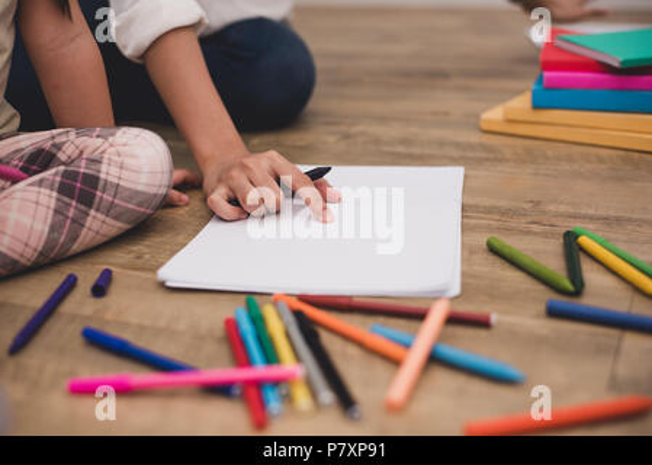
Work out how far the spot at (371, 313) is from the orange marker seen at (347, 329). Answer in a sentence. The direct distance between the spot at (371, 313) and the orange marker seen at (347, 329) works out to 1.3 inches.
Depth to the blue marker seen at (145, 356), please. Answer in a sentence. The blue marker seen at (145, 356) sits 24.9 inches from the camera.
Estimate depth: the red marker seen at (394, 308). Answer in a sentence. From the lens, the red marker seen at (394, 308) is about 26.5 inches away.
Can you measure the blue crayon seen at (456, 356) to the white paper seen at (344, 244)? Answer in a sentence. Measured point to point, the blue crayon seen at (456, 356) and the white paper seen at (344, 244) are 6.5 inches apart.
Which is nearest the camera out of the white paper seen at (344, 244) and the pink marker seen at (188, 378)? Answer in a sentence. In the depth comparison of the white paper seen at (344, 244) and the pink marker seen at (188, 378), the closer one is the pink marker.
